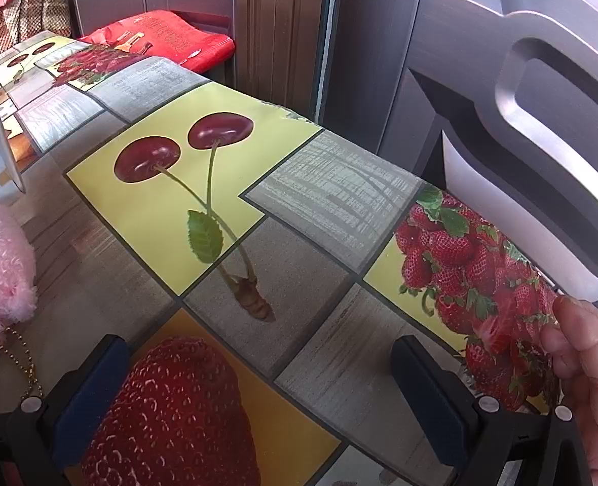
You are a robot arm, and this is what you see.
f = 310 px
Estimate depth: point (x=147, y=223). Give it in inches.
5.3 in.
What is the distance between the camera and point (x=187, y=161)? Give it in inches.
6.3 in.
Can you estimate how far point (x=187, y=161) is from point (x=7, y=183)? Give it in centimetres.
13.7 cm.
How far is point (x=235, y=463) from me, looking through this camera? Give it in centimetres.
8.7 cm.
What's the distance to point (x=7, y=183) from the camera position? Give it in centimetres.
14.1 cm.
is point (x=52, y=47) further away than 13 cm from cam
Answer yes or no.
Yes.
